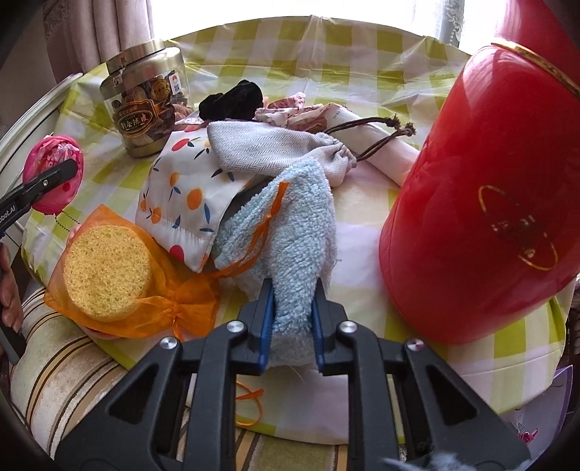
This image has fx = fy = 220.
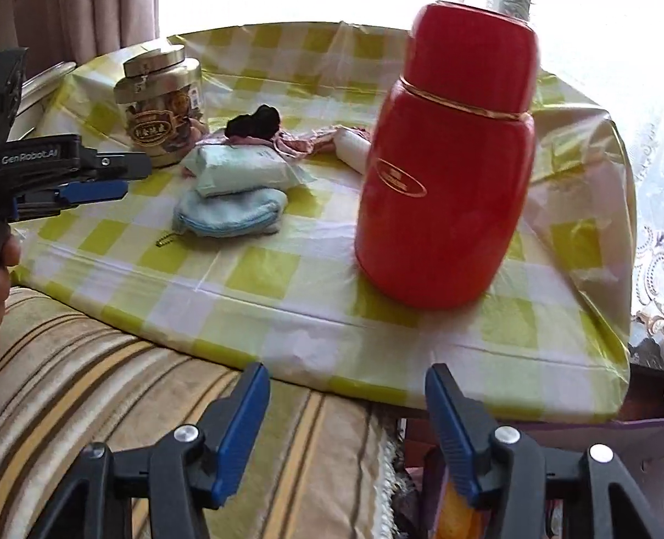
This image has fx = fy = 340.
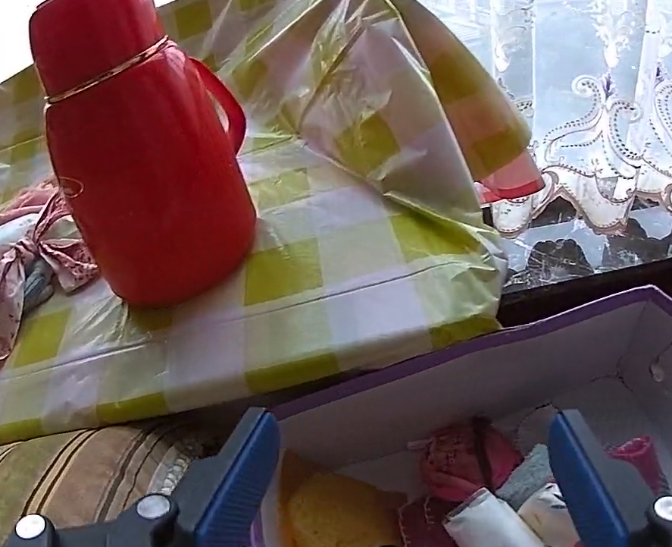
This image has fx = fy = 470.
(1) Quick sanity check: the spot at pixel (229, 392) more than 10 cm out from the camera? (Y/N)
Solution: Y
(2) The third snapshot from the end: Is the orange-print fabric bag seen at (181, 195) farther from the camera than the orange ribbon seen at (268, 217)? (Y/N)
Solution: Y
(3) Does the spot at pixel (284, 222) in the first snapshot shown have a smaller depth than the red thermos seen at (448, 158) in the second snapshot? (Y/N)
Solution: Y
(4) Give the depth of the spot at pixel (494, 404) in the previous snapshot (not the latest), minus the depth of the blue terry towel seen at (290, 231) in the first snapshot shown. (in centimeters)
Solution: 10.3
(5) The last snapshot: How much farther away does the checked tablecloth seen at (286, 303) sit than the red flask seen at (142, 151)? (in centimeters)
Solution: 4.5
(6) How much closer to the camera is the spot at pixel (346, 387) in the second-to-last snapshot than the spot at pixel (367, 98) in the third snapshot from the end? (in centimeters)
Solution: 11.7
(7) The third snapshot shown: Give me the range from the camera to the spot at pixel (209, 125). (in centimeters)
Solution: 29.8
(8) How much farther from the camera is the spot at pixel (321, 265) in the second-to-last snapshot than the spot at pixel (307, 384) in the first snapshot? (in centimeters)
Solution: 19.6
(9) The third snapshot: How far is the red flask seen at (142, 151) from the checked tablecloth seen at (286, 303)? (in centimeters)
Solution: 13.5
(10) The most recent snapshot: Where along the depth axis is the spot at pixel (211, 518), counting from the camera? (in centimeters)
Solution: 7.7
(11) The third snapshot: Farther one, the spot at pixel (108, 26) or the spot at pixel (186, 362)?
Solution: spot at pixel (186, 362)
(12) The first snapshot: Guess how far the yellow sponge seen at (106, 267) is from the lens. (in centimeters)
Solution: 11.9
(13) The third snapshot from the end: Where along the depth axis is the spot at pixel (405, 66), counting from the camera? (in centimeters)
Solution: 32.9
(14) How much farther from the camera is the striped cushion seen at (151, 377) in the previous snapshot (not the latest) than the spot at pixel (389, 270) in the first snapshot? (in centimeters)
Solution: 6.3
